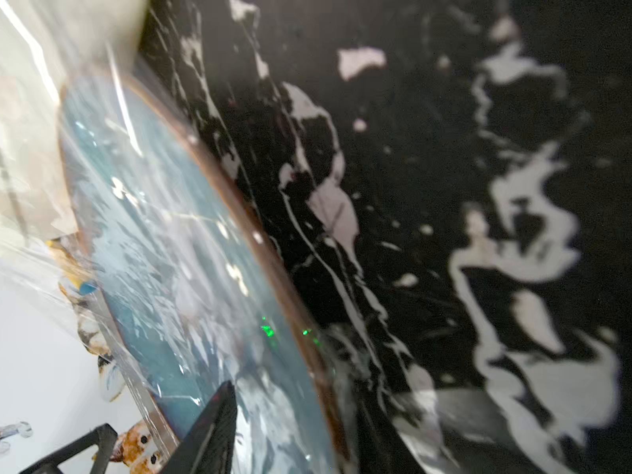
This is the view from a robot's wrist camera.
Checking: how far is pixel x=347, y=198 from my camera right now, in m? 0.075 m
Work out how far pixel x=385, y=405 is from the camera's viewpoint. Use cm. 9.0 cm
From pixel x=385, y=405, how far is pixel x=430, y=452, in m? 0.017 m
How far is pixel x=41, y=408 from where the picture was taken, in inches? 19.6 in
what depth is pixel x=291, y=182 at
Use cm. 8.5 cm
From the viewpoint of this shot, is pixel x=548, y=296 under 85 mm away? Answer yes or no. yes
